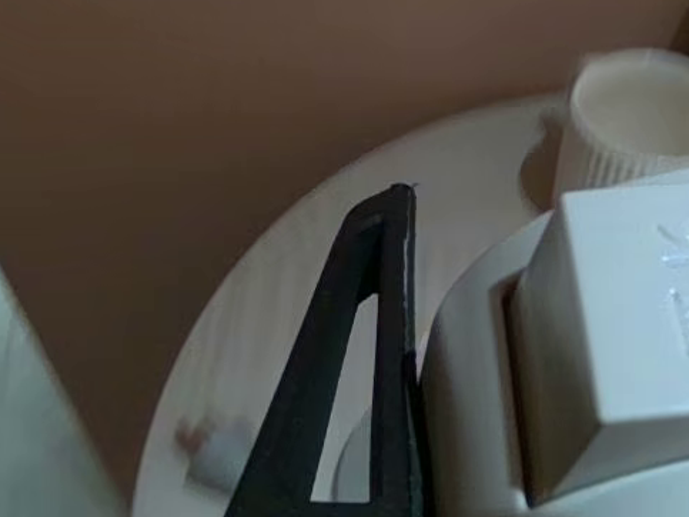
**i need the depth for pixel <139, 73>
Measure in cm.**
61.6cm

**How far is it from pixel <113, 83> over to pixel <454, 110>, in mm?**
234mm

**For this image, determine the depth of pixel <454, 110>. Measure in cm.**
66.5cm

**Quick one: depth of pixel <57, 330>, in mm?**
832mm

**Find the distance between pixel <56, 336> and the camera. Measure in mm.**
835mm

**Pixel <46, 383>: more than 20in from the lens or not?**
yes

